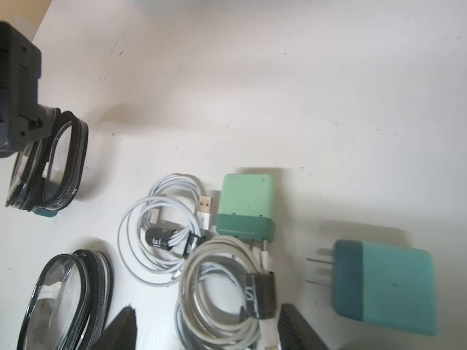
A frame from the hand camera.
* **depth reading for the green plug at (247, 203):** 6.7 in
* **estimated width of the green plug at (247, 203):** 1.6 in
